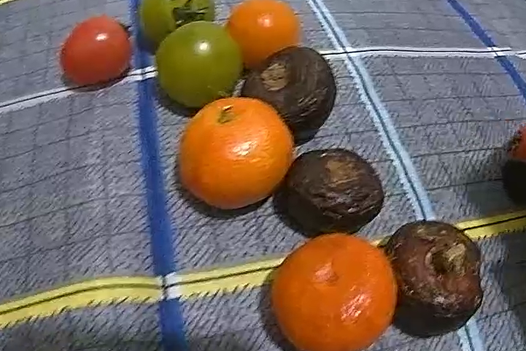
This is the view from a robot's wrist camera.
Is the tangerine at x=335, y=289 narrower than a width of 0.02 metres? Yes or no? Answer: no
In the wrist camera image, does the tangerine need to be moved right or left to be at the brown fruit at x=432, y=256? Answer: right
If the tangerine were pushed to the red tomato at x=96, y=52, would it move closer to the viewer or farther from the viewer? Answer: farther
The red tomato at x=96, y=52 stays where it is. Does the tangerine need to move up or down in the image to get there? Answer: up
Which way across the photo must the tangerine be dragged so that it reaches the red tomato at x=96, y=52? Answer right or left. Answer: left
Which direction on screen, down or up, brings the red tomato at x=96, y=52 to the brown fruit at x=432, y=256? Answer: down
